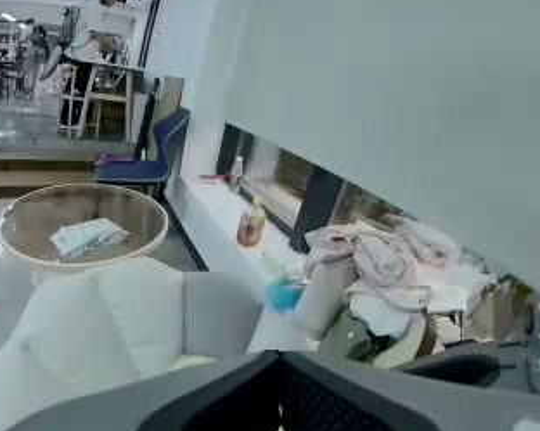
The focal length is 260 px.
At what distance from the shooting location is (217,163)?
1.743 meters

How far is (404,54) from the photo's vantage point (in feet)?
2.156

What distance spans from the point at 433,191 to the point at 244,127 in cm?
103.4

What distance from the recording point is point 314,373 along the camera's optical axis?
83 mm

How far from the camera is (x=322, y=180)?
1013mm

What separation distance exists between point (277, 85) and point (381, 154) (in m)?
0.659

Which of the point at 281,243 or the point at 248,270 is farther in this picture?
the point at 281,243

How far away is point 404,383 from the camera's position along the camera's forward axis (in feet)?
0.226

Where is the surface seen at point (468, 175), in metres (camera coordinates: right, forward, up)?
(0.478, 0.535, 0.100)

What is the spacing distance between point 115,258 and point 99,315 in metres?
0.172

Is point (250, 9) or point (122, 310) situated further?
point (250, 9)

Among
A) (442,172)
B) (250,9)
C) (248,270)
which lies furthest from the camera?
(250,9)

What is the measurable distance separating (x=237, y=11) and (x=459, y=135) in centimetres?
148.0

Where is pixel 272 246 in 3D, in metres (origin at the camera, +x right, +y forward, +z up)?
(0.011, 1.092, -0.131)

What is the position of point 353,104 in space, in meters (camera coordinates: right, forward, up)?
(0.278, 0.812, 0.372)

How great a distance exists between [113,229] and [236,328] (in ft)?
1.538

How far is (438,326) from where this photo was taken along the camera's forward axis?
46.1 cm

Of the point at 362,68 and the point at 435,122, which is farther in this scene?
the point at 362,68

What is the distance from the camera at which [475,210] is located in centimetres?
52.1

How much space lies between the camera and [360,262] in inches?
24.73

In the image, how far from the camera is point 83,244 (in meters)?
0.633

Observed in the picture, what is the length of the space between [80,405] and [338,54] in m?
1.072

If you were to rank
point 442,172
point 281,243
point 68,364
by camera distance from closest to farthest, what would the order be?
point 68,364, point 442,172, point 281,243
